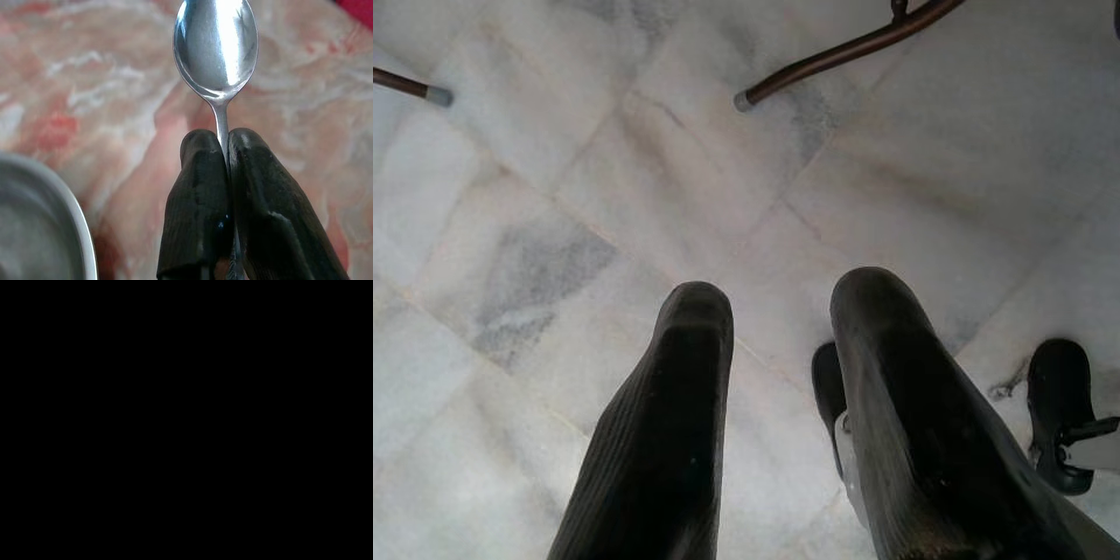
At what distance from the camera does the shiny steel spoon at (215, 47) appear?
[A] 7.7 inches
[B] 4.4 inches
=> [B] 4.4 inches
Is the spot at (150, 151) less than 12 inches from the camera?
[A] No
[B] Yes
=> [B] Yes
Relative to the camera, is the spot at (102, 214) farther off than the spot at (181, 145)?
[A] No
[B] Yes
=> [B] Yes
Give me the range from the camera to the spot at (289, 115).
[A] 14.9 inches
[B] 49.8 inches
[C] 27.2 inches
[D] 8.1 inches
=> [D] 8.1 inches
Give me the depth of the spot at (289, 8).
[A] 12.5 inches
[B] 7.9 inches
=> [A] 12.5 inches
What's the range from the camera to the spot at (44, 191)?
[A] 11.0 inches
[B] 21.7 inches
[C] 5.5 inches
=> [C] 5.5 inches
